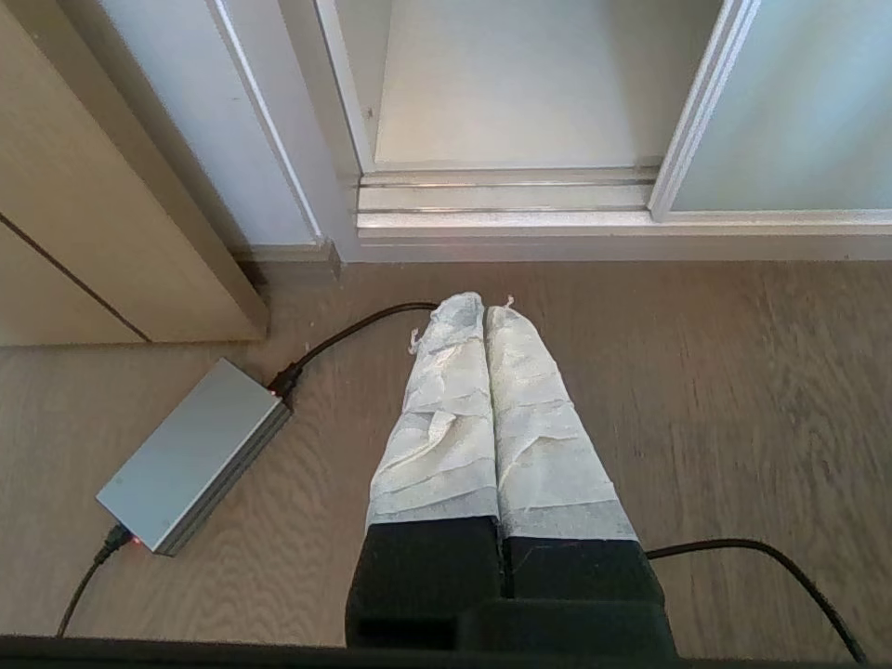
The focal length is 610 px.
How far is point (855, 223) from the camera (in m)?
0.73
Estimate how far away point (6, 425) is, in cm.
78.3
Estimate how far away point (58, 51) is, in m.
0.39
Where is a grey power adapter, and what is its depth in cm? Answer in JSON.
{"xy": [170, 484], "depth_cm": 66.3}
